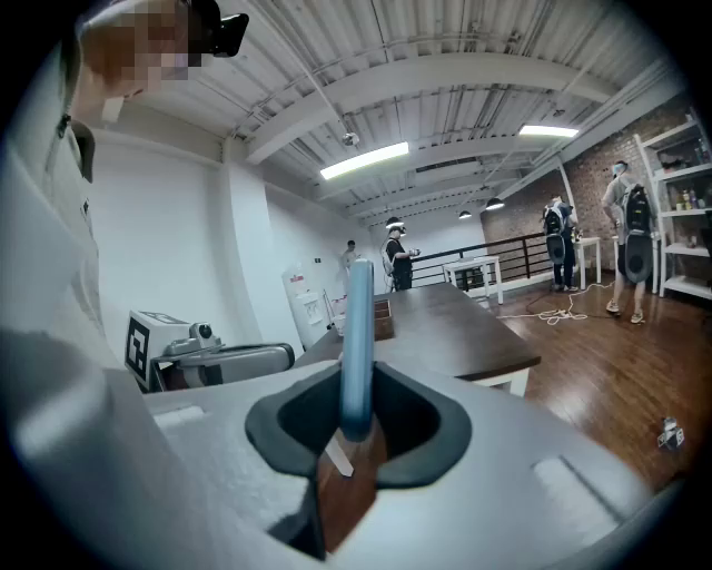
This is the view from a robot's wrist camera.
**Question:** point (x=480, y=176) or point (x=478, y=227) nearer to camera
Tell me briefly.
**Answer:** Point (x=480, y=176), it seems.

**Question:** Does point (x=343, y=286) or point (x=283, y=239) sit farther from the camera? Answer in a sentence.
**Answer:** Point (x=343, y=286) is further away.

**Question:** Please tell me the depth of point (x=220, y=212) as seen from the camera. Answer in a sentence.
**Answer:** It's about 4.0 ft away.

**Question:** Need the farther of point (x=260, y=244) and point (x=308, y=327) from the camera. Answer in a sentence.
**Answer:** It would be point (x=308, y=327).

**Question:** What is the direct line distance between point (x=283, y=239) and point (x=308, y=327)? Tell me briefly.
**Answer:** Around 3.7 ft.

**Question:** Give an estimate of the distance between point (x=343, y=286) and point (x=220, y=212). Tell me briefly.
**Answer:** Around 8.1 ft, point to point.

